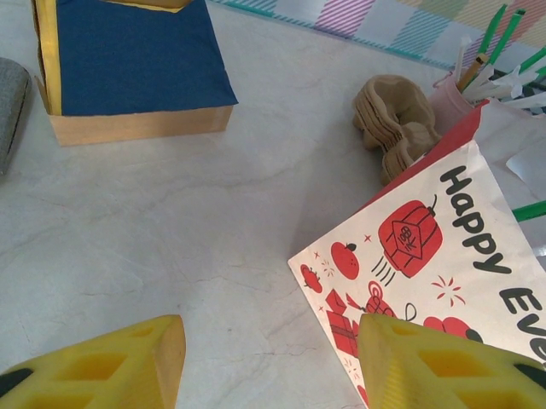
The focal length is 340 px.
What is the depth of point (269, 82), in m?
0.539
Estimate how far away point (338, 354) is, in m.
0.384
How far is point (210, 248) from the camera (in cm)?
39.3
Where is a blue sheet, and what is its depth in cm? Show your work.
Pixel: (131, 60)
Endpoints: (60, 58), (219, 50)
Size in the image = sqrt((219 - 60)**2 + (58 - 50)**2) = 159 px
True size ~ 19.7 cm
Distance = focal length * true size / size in the image = 340 * 19.7 / 159 = 42.1 cm
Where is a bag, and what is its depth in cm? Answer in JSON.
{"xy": [437, 256], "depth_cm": 22.0}
